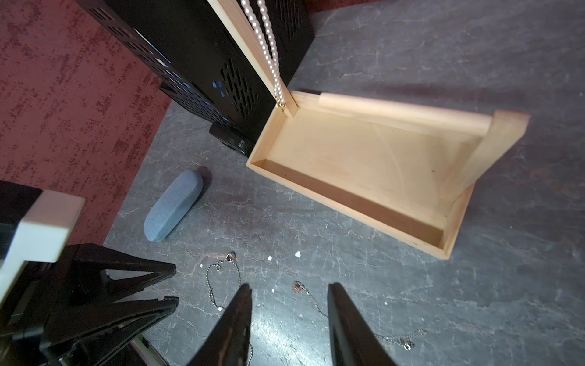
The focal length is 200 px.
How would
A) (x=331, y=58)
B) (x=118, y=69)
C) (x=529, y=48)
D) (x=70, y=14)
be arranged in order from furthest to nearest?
(x=118, y=69) > (x=70, y=14) > (x=331, y=58) > (x=529, y=48)

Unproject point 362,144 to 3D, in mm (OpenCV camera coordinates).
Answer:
(116, -51, 322)

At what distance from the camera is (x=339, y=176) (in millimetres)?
322

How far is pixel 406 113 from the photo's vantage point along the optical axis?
6.43 inches

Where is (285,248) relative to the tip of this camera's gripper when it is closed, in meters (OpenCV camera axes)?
(-0.005, 0.052, 0.229)

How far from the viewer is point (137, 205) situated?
51.3 centimetres

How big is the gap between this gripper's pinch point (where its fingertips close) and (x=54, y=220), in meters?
0.150

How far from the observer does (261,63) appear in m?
0.291

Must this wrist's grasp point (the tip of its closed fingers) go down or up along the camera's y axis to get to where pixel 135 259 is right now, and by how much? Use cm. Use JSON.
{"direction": "down", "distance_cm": 2.2}

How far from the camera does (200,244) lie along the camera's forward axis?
1.298 feet

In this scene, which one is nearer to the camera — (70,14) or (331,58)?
(331,58)

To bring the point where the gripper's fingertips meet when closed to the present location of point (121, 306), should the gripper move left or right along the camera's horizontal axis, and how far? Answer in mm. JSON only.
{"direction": "left", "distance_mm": 132}

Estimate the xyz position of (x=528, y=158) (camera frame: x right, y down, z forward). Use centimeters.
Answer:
(28.0, -2.2, 23.9)

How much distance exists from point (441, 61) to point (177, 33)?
1.222ft

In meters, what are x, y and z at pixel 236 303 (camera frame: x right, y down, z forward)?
(-0.020, 0.045, 0.080)

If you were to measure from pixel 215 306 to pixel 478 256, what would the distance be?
37.1 cm

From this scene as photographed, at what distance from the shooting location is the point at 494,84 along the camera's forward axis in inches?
10.85

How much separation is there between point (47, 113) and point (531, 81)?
0.856 meters

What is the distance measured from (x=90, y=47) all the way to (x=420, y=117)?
69.8cm

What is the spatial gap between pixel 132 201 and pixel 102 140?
17.0 centimetres

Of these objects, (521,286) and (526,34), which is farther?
(526,34)

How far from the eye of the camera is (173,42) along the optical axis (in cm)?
24.0

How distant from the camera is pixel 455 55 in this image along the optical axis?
1.011ft

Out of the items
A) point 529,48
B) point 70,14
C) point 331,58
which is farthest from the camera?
point 70,14

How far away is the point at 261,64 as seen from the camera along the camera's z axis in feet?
0.955

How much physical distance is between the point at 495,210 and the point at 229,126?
0.404 meters

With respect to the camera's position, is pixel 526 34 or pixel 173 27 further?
pixel 526 34
